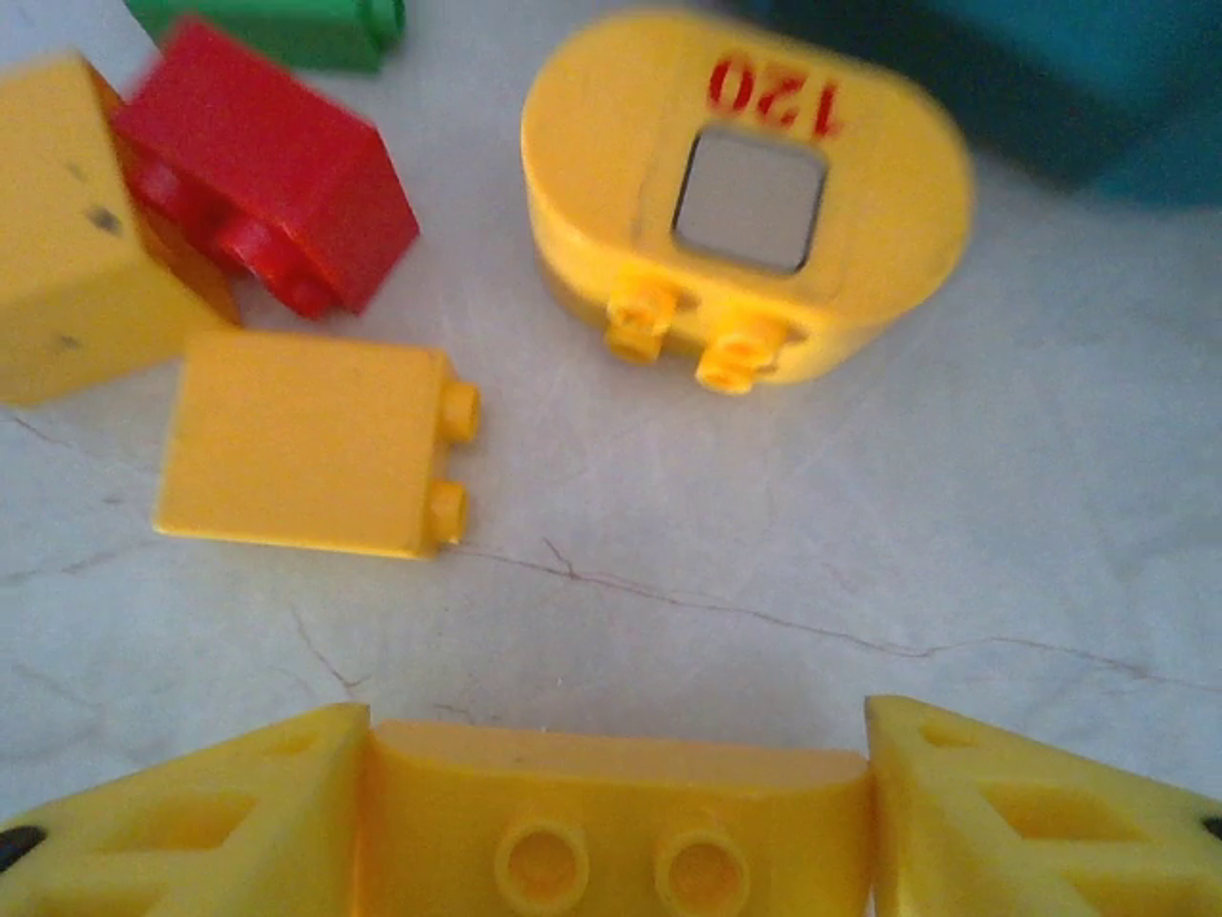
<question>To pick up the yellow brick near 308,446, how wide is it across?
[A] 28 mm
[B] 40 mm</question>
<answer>[B]</answer>
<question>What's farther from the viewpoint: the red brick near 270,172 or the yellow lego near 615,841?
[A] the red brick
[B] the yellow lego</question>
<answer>[A]</answer>
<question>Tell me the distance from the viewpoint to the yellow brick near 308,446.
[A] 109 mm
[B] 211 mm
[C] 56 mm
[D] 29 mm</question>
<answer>[A]</answer>
